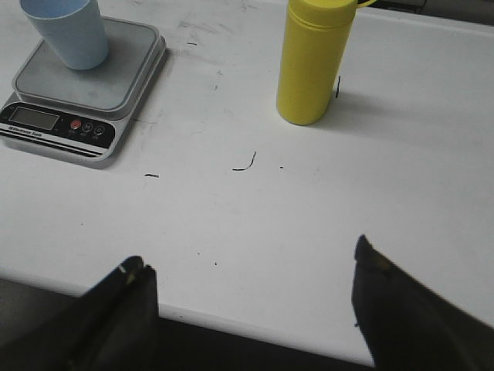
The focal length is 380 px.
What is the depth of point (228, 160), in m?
0.442
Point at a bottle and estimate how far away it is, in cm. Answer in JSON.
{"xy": [318, 26], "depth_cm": 34.0}
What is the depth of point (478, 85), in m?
0.501
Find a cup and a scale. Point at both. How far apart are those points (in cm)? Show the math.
Cup: at (69, 25), depth ≈ 38.6 cm
Scale: at (65, 114), depth ≈ 44.3 cm
Difference in the image plane ≈ 8.6 cm
Depth difference = 44.3 − 38.6 = 5.7 cm
Total distance = √(difference in the image plane² + depth difference²) = √(8.6² + 5.7²) = 10.3 cm
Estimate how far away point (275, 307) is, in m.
0.362
